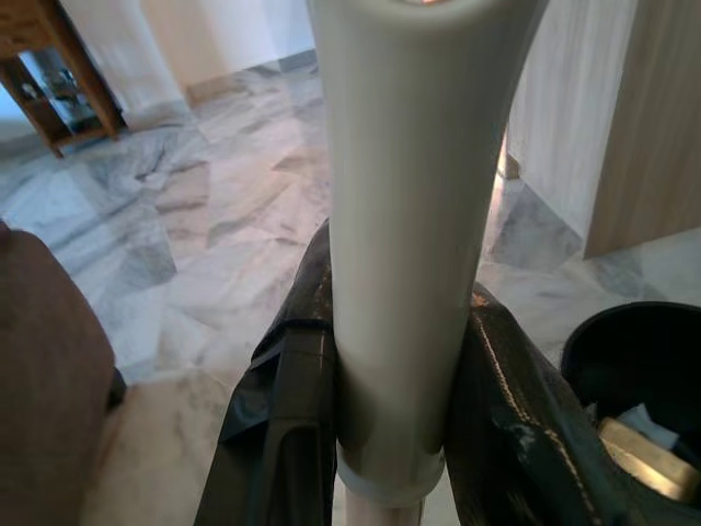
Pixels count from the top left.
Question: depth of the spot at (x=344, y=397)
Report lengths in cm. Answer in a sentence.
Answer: In camera coordinates, the spot at (x=344, y=397) has a depth of 7.3 centimetres.

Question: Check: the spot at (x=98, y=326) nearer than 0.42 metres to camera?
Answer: nope

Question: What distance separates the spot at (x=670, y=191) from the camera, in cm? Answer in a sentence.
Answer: The camera sees the spot at (x=670, y=191) at a depth of 96.1 centimetres.

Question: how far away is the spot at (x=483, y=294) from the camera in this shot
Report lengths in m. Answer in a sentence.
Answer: Relative to the camera, the spot at (x=483, y=294) sits at a depth of 0.077 metres.

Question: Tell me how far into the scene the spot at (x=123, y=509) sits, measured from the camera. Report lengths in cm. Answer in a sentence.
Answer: The camera is separated from the spot at (x=123, y=509) by 85.8 centimetres.

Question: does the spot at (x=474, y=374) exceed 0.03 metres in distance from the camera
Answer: yep

